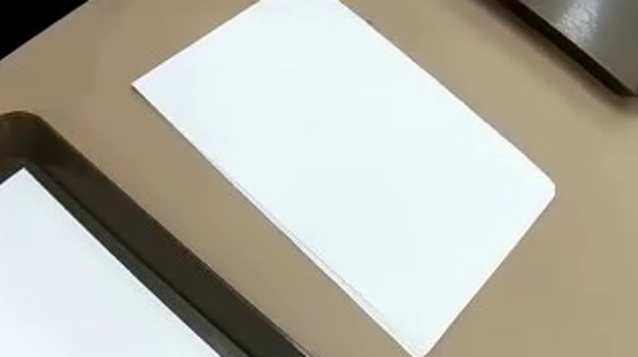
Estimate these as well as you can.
wondering how long the loose sheet is
[A] 52.6 cm
[B] 93.1 cm
[C] 164.5 cm
[D] 29.8 cm
-> [D]
Estimate the distance from the camera to the loose sheet.
[A] 88.2 cm
[B] 215.2 cm
[C] 56.5 cm
[D] 137.7 cm
-> [C]
